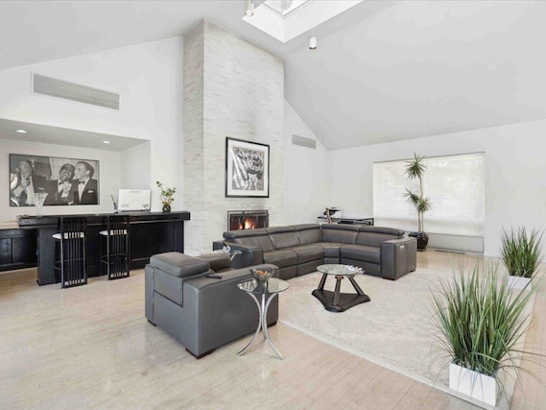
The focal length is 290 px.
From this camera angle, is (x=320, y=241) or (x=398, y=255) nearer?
(x=398, y=255)

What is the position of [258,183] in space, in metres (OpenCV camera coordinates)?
(-0.33, -0.47, 6.53)

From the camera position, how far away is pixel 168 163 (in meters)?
5.91

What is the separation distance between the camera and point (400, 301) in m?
3.71

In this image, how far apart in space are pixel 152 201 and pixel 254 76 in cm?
347

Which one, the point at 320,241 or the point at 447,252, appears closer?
the point at 320,241

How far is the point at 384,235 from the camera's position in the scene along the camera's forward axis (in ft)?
17.7

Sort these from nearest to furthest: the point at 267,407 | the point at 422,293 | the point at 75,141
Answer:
the point at 267,407 < the point at 422,293 < the point at 75,141

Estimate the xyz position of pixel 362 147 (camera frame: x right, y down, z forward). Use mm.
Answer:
(2668, -1725, 8852)

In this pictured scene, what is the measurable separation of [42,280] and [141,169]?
2600mm

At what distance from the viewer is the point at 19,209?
537 cm

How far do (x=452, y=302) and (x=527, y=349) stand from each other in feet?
4.50

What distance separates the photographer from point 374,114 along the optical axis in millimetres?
7462

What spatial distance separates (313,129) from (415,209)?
3.72 m

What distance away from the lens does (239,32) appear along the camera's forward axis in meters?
5.96

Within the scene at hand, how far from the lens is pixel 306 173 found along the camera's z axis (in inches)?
352

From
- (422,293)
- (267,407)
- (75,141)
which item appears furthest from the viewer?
(75,141)

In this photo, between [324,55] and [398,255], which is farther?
[324,55]

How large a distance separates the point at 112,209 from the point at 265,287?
5.55m

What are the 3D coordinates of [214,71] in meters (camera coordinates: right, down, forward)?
(-1.15, -2.60, 5.69)

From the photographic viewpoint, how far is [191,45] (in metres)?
5.83

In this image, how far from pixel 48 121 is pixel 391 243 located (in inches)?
222

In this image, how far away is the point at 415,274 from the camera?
5.11 metres
